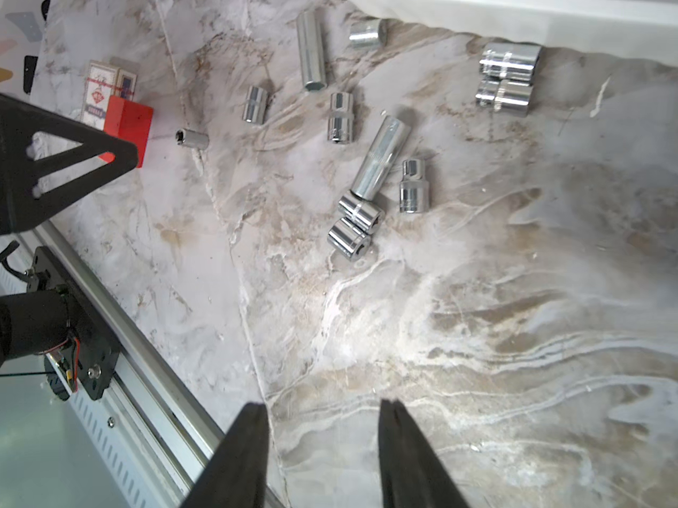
1. In the camera's view, should the gripper head left or right to get from the red block seen at column 126, row 120 to the long socket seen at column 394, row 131?
right
2. Turning the photo upside down by flipping it top to bottom, on which side would the red block seen at column 126, row 120 appear, left or right?
left
3. Pulled directly away from the camera, would the red block seen at column 126, row 120 lead the way ahead of the long socket?
yes
4. Suppose a sound pulse were emitted from the camera. Which would it hit sooner, the red block seen at column 126, row 120 or the long socket?
the long socket
